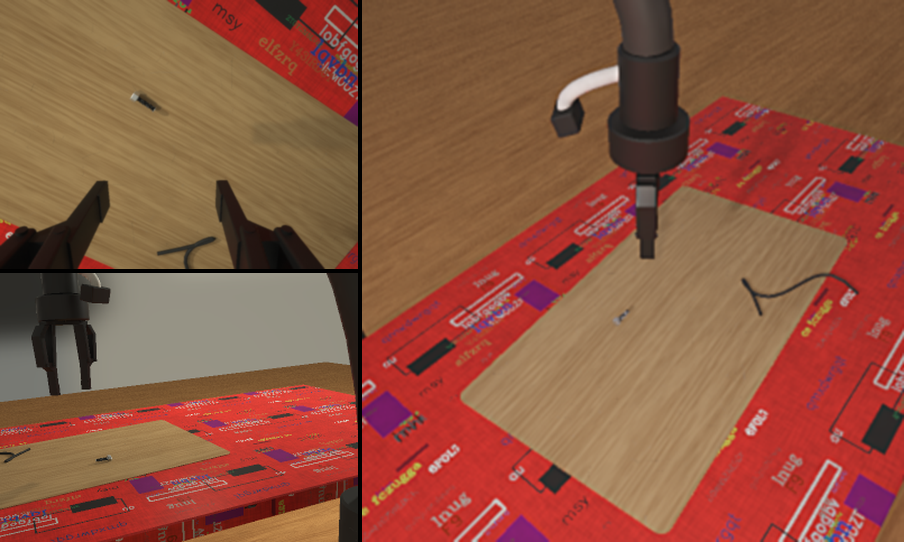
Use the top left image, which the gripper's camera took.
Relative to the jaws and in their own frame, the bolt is 27 mm left, 35 mm up and 118 mm forward.
